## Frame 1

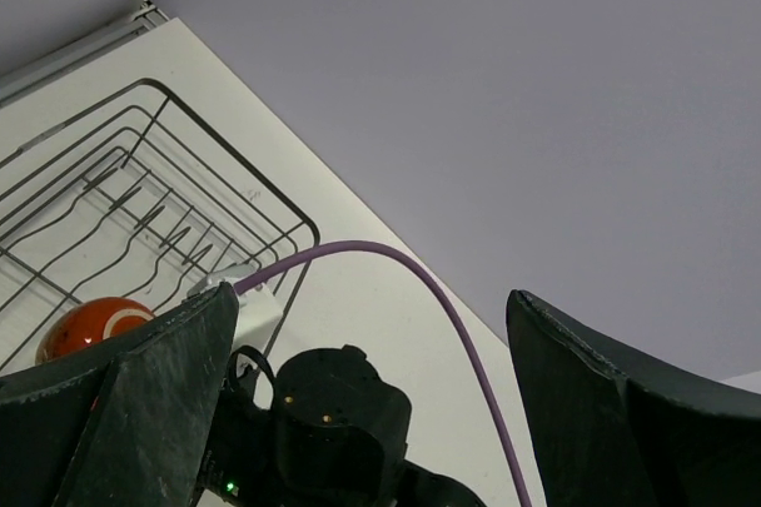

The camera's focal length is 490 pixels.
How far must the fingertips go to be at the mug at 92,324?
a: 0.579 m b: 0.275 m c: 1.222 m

b: 0.275 m

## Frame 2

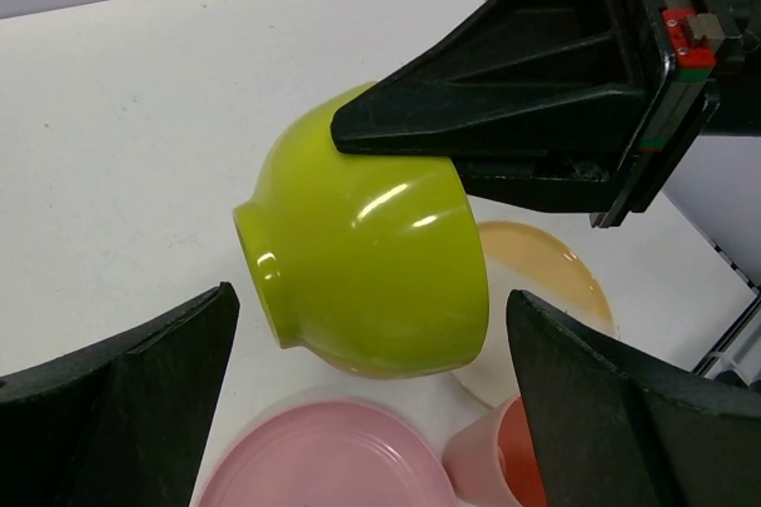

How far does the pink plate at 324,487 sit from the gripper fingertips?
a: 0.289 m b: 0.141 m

a: 0.289 m

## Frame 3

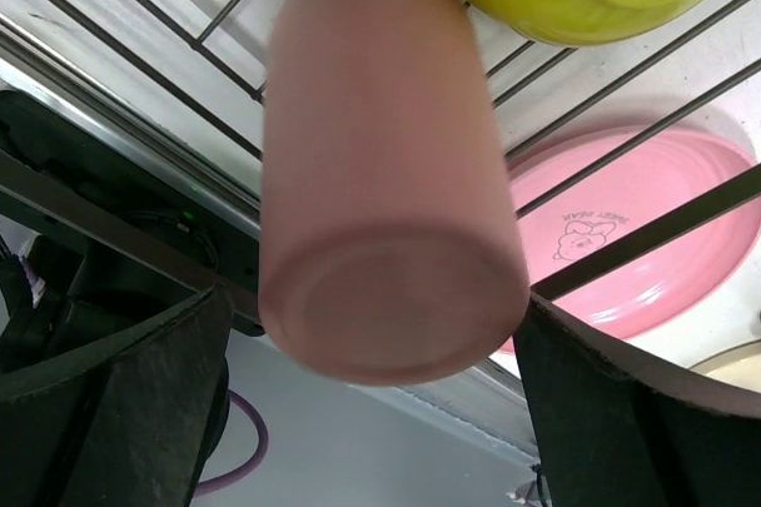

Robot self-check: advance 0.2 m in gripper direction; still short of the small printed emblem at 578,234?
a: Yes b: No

b: No

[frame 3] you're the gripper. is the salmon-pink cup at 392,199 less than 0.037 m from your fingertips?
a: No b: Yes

a: No

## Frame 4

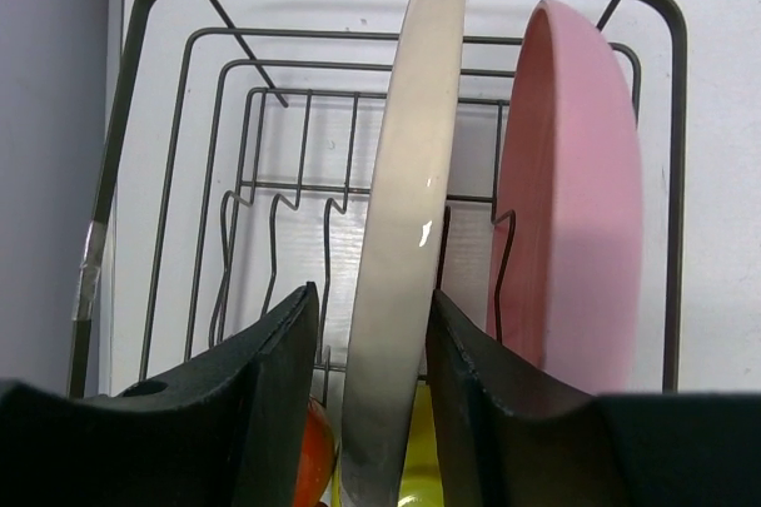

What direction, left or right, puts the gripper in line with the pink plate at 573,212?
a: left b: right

b: right

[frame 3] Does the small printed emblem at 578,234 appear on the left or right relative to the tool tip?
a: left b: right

b: right

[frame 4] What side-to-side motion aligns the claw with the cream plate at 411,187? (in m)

Right: 0.011 m.

